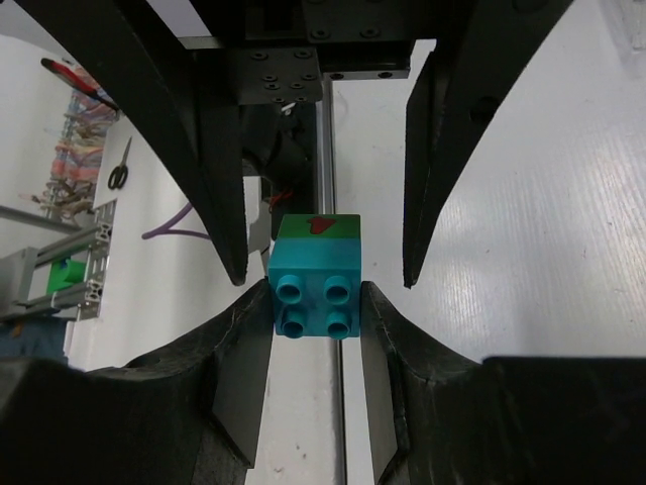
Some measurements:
Do you know how wide the glossy plastic teal brick at (315, 262) is (cm)?
Answer: 3.1cm
What's your best estimate of how long the glossy plastic teal brick at (315, 262) is (cm)?
Answer: 4.6cm
Guess how far the glossy plastic teal brick at (315, 262) is from the lens. I need it in cm.
Answer: 13.3cm
Length of the straight line joining the green lego brick at (335, 226) and the glossy plastic teal brick at (315, 262) (cm)?
Answer: 2.4cm
